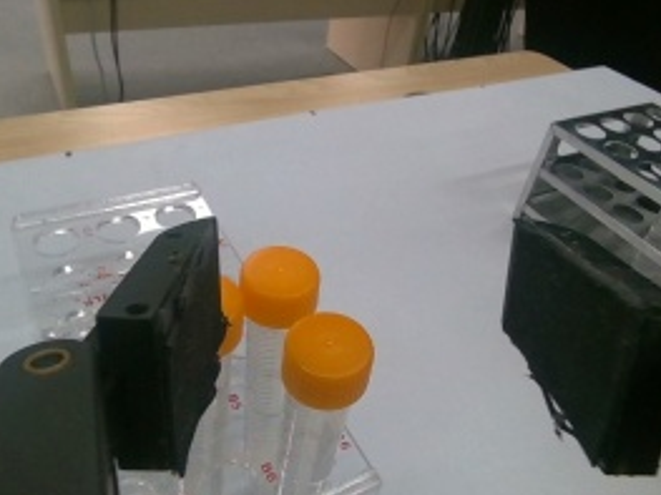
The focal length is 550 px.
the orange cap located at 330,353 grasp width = 2.0 cm
